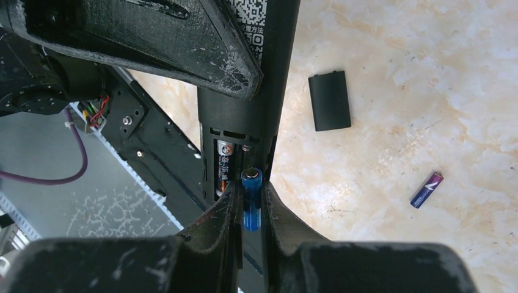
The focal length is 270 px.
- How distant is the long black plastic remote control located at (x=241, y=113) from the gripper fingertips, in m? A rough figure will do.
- 0.05 m.
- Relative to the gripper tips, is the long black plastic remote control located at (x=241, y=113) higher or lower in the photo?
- Higher.
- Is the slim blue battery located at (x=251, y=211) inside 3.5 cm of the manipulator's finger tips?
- Yes.
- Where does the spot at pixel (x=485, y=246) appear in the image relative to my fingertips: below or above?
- Below.
